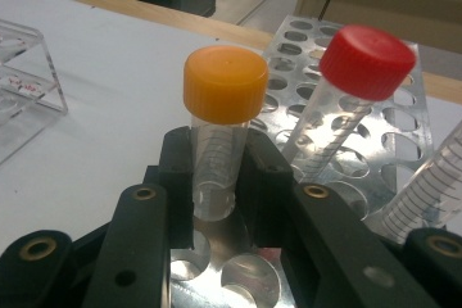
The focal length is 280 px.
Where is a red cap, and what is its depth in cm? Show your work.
Location: (366, 64)
Endpoints: (330, 44), (402, 80)
Span in pixels = √((402 − 330)² + (80 − 44)²) = 80 px
Real span ≈ 1.9 cm
Distance from the camera = focal length × real span / span in pixels = 280 × 1.9 / 80 = 6.7 cm
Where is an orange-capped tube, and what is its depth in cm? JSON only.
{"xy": [225, 68], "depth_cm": 5.8}
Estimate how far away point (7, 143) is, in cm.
21.6
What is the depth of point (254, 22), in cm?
212.7
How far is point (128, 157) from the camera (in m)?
0.217
